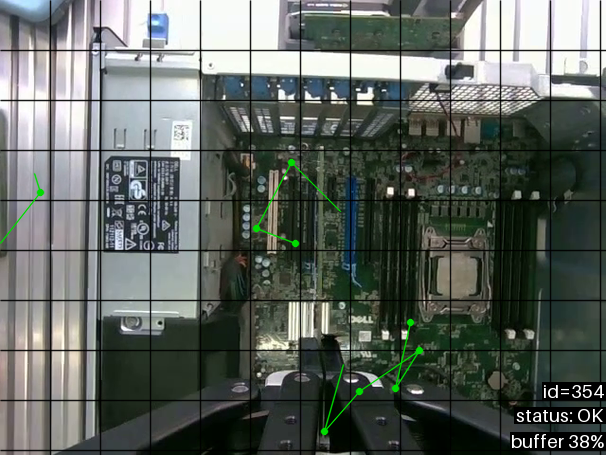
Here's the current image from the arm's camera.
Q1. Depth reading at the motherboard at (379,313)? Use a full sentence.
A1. The distance between the camera and the motherboard at (379,313) comes out to 39.8 cm.

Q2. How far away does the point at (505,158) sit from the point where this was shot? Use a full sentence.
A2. The distance between the lens and the point at (505,158) is 40.2 cm.

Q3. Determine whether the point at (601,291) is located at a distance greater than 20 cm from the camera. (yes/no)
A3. yes

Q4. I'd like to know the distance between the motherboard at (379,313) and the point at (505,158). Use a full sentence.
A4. The estimated distance from the point at (505,158) to the motherboard at (379,313) is 21.6 cm.

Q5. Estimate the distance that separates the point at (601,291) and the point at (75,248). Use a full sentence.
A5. The 3D distance between the point at (601,291) and the point at (75,248) comes to 52.2 cm.

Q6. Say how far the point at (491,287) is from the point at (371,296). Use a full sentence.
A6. In the real scene, the point at (491,287) and the point at (371,296) are separated by 13.2 cm, point to point.

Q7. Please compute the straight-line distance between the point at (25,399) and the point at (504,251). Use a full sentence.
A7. The direct distance between the point at (25,399) and the point at (504,251) works out to 55.2 cm.

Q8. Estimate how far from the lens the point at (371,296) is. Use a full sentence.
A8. The camera sees the point at (371,296) at a depth of 40.1 cm.

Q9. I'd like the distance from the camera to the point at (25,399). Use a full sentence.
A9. Relative to the camera, the point at (25,399) sits at a depth of 40.9 cm.

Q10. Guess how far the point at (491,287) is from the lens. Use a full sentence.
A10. The point at (491,287) lies at roughly 40.4 cm from the camera.

